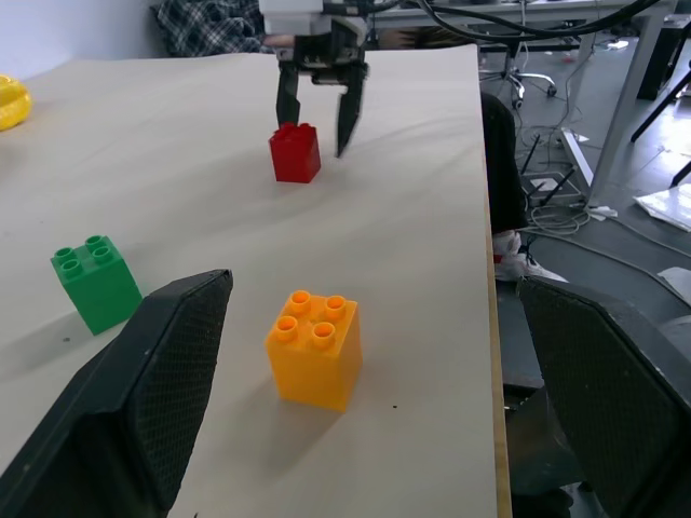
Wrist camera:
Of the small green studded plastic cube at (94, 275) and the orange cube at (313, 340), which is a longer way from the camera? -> The small green studded plastic cube
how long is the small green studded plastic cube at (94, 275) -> About 5.0 centimetres
